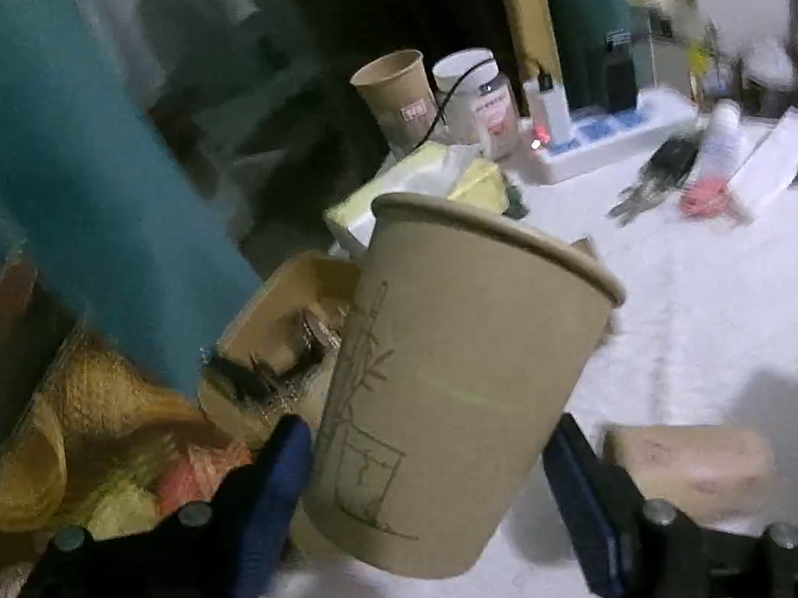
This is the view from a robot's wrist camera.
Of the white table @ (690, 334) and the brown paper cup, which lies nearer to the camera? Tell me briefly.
Going with the brown paper cup.

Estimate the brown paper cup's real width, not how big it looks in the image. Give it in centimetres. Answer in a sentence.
That'd be about 5.5cm.

